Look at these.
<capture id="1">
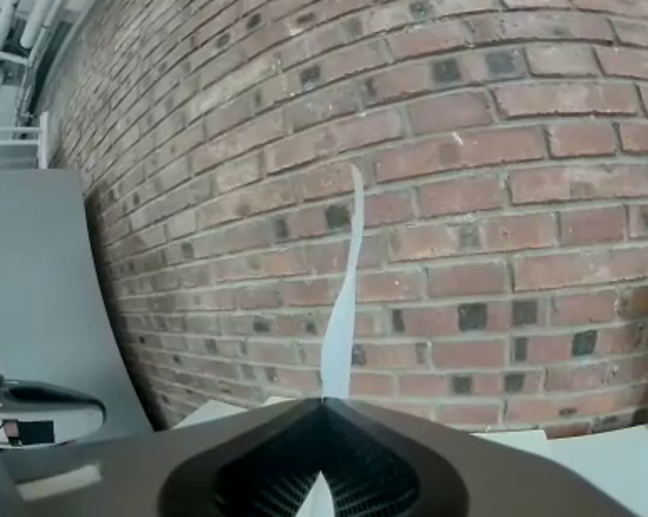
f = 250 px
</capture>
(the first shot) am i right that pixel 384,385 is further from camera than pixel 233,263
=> nope
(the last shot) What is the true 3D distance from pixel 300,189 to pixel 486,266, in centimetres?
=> 30.8 cm
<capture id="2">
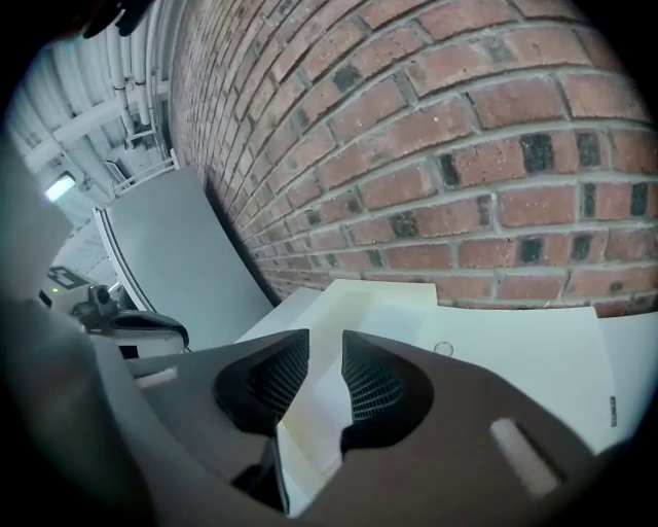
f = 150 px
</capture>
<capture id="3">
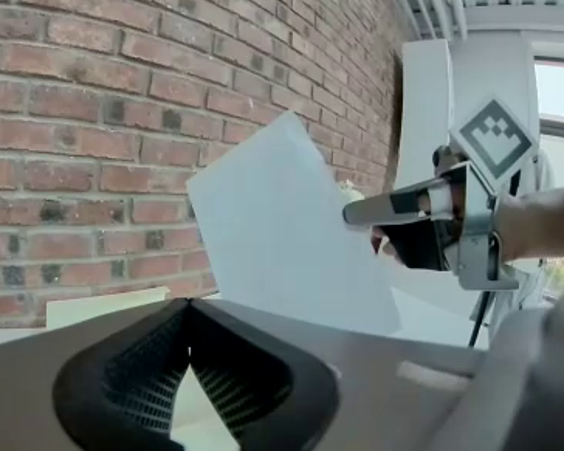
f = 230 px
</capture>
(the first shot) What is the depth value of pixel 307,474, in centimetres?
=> 8.7 cm
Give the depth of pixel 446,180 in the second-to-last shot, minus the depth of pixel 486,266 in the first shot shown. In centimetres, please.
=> -16.5 cm
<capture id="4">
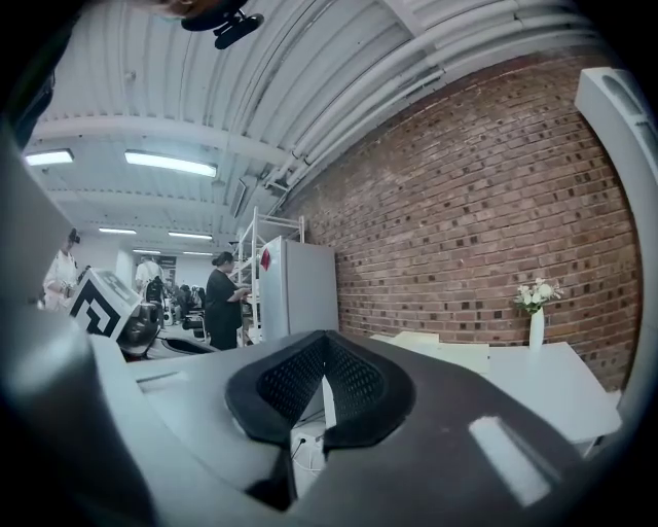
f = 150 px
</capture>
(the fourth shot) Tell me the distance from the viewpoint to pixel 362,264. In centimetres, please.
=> 128.0 cm
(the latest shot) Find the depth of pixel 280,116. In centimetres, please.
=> 131.8 cm
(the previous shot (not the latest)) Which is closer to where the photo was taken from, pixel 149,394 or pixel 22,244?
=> pixel 149,394
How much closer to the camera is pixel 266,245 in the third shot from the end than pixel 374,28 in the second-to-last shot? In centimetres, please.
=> 38.1 cm
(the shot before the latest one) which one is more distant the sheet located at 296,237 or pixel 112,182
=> pixel 112,182
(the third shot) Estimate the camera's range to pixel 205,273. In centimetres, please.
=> 54.1 cm
